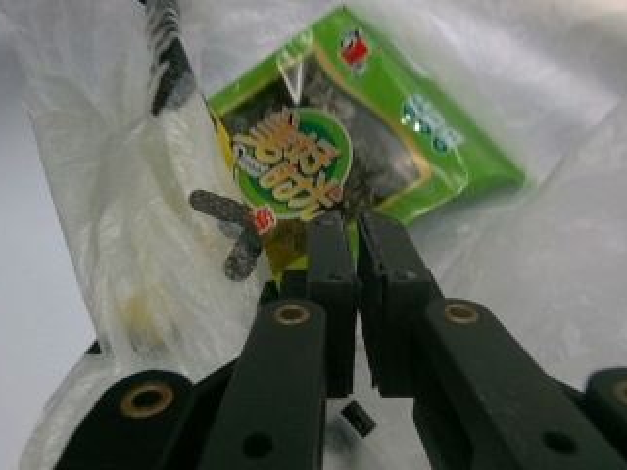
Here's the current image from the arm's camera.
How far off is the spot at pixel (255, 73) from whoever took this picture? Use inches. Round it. Around 8 in.
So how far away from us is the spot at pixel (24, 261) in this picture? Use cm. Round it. 23 cm or so.
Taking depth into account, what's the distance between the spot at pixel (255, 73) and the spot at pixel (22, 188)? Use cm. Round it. roughly 16 cm
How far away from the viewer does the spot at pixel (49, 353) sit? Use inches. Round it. The depth is 8 in.
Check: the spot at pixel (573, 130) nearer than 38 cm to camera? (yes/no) yes
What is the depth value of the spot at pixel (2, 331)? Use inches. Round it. It's roughly 9 in from the lens.
